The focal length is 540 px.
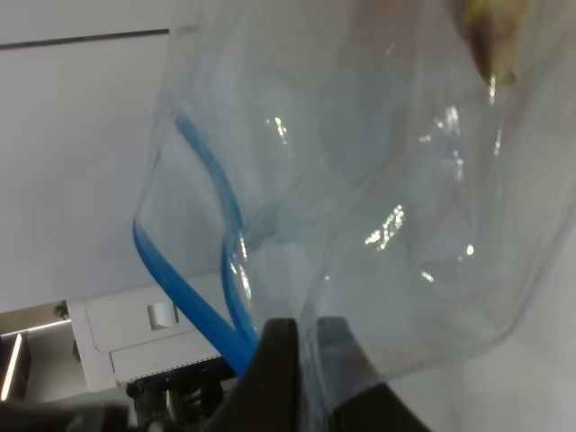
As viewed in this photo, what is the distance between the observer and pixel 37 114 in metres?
0.710

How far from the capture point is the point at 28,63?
0.664 m
